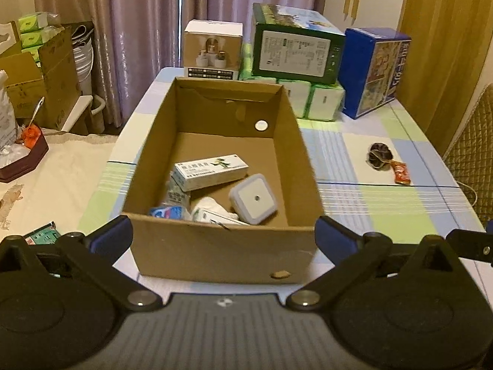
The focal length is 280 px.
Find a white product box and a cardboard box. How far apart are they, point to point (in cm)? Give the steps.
White product box: pixel (199, 173), depth ≈ 44.1 cm
Cardboard box: pixel (203, 118), depth ≈ 58.4 cm
Offset in the image plane ≈ 10.5 cm
Depth offset = 58.4 - 44.1 = 14.3 cm
Straight-line distance = sqrt(offset in the image plane^2 + depth offset^2) = sqrt(10.5^2 + 14.3^2) = 17.7 cm
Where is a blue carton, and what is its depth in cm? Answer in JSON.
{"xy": [373, 60], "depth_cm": 60.4}
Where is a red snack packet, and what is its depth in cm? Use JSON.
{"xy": [400, 170], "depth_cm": 53.2}
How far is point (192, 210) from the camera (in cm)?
44.0
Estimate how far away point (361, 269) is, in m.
0.07
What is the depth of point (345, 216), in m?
0.45
